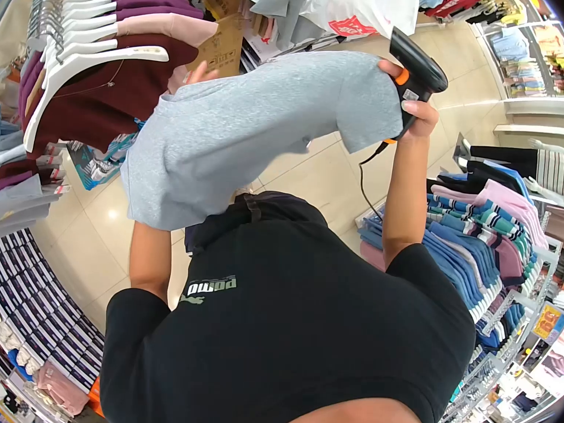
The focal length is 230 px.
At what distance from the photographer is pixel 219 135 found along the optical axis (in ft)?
0.877

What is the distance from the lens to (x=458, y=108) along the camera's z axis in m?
1.519

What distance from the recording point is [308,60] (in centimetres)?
22.7

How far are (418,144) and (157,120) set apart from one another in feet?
1.331

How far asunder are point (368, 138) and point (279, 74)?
0.523ft

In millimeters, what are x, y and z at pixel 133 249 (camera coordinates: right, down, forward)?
(-253, 66, 322)

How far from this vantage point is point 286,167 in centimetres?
131.6

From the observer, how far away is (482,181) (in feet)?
2.609

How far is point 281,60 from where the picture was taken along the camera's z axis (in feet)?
0.798

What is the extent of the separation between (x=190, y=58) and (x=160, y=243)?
433mm

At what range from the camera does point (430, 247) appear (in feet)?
2.208

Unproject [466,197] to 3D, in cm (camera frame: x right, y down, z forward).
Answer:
(89.1, -6.8, 81.6)

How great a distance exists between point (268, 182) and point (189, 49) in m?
0.988

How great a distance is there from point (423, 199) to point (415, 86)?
21.5 centimetres

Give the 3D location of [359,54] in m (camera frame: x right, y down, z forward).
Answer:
(0.097, -0.191, 0.214)

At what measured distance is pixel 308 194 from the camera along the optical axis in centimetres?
150.9

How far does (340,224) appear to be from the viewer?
1.526 meters
